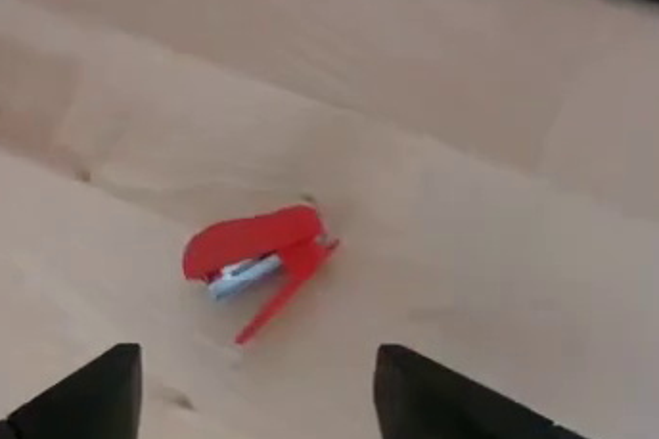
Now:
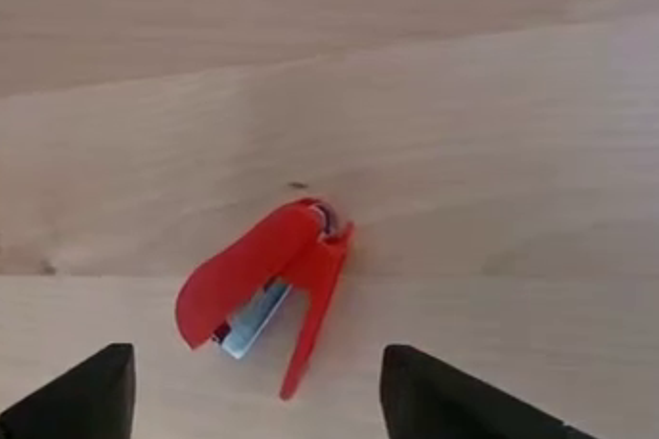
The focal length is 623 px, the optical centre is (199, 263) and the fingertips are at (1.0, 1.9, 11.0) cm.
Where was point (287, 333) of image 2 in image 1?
[255, 300]
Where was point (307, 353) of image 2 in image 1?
[269, 317]
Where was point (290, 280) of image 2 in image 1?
[281, 260]
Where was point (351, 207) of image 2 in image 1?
[340, 230]
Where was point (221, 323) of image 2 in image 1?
[215, 270]
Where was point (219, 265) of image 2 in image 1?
[233, 228]
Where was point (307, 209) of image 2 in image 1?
[314, 215]
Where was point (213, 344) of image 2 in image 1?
[202, 283]
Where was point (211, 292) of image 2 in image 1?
[218, 245]
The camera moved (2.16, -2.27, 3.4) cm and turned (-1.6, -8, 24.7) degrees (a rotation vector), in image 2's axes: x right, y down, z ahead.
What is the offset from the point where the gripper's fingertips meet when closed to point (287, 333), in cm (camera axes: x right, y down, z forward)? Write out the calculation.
Match in image 1: (255, 300)
Lens distortion: small
With the camera's turn undone = (255, 300) rotated by (1.6, 8, -24.7) degrees = (349, 238)
Shift in y = 238 - 333 = -95 px
Pixels from centre = 238 - 263 = -25 px
Depth = (focal length * move down - pixels from centre * move ahead) / shift = (623 * (-2.27) - (-25) * 3.4) / (-95) = (-1414.21 - (-85)) / (-95) = -1329.21 / (-95) = 14.0 cm
Right of the camera = (x - centre x) * depth / focal length = (287 - 199) * 14.0 / 623 = 2.0 cm
Down from the camera = (y - centre y) * depth / focal length = (333 - 263) * 14.0 / 623 = 1.6 cm
Offset = (right, down, depth) - fingertips = (2.0, 1.6, 14.0) - (1.0, 1.9, 11.0) = (1.0, -0.3, 3.0) cm
Would closing now pinch that exact spot? no
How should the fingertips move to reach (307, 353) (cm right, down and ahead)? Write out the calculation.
Match in image 1: (269, 317)
Lens distortion: small
With the camera's turn undone = (269, 317) rotated by (1.6, 8, -24.7) degrees = (369, 247)
Shift in y = 247 - 353 = -106 px
Pixels from centre = 247 - 263 = -16 px
Depth = (focal length * move down - pixels from centre * move ahead) / shift = (623 * (-2.27) - (-16) * 3.4) / (-106) = (-1414.21 - (-54.4)) / (-106) = -1359.81 / (-106) = 12.8 cm
Right of the camera = (x - centre x) * depth / focal length = (307 - 199) * 12.8 / 623 = 2.2 cm
Down from the camera = (y - centre y) * depth / focal length = (353 - 263) * 12.8 / 623 = 1.8 cm
Offset = (right, down, depth) - fingertips = (2.2, 1.8, 12.8) - (1.0, 1.9, 11.0) = (1.2, -0.1, 1.8) cm
Would closing now pinch that exact spot? no
